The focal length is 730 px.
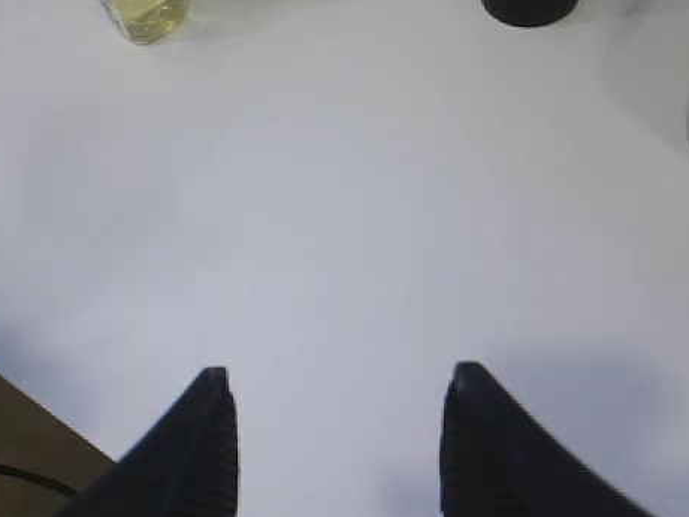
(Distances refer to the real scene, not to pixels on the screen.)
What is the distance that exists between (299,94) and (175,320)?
0.676ft

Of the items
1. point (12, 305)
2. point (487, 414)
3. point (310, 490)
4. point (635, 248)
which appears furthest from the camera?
point (12, 305)

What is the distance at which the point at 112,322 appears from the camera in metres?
0.512

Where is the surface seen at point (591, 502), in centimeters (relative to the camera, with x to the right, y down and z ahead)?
(2.6, 2.6, 7.9)

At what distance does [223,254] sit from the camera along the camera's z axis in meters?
0.524

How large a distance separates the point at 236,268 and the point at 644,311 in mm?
271

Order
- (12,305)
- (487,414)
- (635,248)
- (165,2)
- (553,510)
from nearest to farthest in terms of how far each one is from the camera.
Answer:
(553,510)
(487,414)
(635,248)
(12,305)
(165,2)

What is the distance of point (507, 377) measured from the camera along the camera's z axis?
0.456 m

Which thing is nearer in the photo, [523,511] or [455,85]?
[523,511]

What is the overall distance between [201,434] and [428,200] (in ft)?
1.441

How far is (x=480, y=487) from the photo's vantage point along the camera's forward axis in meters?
0.097

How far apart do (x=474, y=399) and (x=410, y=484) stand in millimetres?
351

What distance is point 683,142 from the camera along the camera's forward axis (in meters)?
0.515

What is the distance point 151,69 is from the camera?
617 mm

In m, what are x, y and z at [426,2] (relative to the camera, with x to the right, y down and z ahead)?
(0.069, -0.215, 0.609)

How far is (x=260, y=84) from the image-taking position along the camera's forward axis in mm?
593

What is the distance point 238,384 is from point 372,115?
0.229 m

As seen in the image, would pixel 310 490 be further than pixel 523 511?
Yes

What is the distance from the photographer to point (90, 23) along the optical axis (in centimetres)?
65.3

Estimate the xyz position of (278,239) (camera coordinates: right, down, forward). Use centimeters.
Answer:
(-4.7, -1.3, 52.3)

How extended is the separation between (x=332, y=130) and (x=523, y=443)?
48.6 cm

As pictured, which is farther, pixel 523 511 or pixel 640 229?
pixel 640 229

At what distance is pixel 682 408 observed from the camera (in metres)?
0.434
